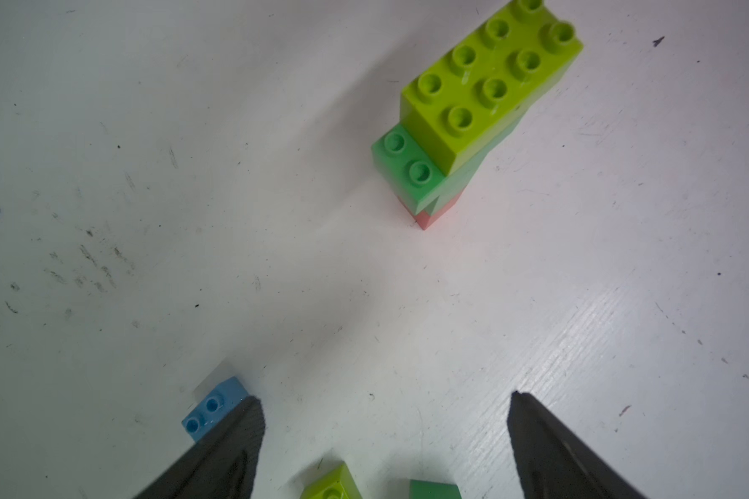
How should I move, left or right, to get my gripper in line with the lime oblong brick seen at column 483, row 85?
Answer: right
How should I move, left or right, to get my gripper in line with the small blue square brick seen at column 225, row 396?
Answer: left
how much further forward from the gripper tips to the lime oblong brick seen at column 483, row 85
Answer: roughly 0.052 metres
Tell me whether the hand should shift up or down, as the wrist camera sees it, to point at the lime oblong brick seen at column 483, row 85.
Answer: up
How much more must the gripper move forward for its fingers to be level with the small blue square brick seen at column 225, row 396?
Answer: roughly 0.058 metres
